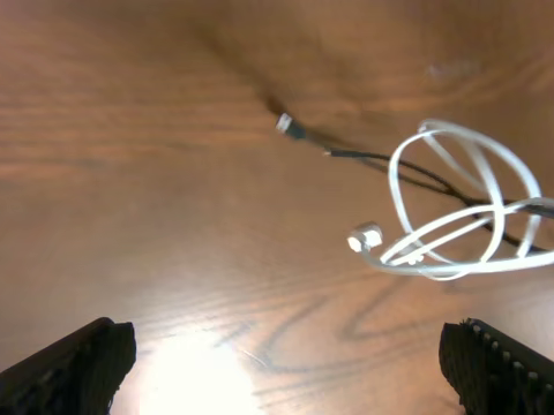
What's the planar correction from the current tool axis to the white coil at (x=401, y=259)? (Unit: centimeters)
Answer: right by 12.6 centimeters; down by 16.9 centimeters
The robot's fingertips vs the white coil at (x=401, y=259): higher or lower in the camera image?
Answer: lower
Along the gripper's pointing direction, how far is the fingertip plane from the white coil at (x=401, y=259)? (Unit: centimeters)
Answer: 28.7 centimeters
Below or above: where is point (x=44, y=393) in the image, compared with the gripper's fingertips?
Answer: below
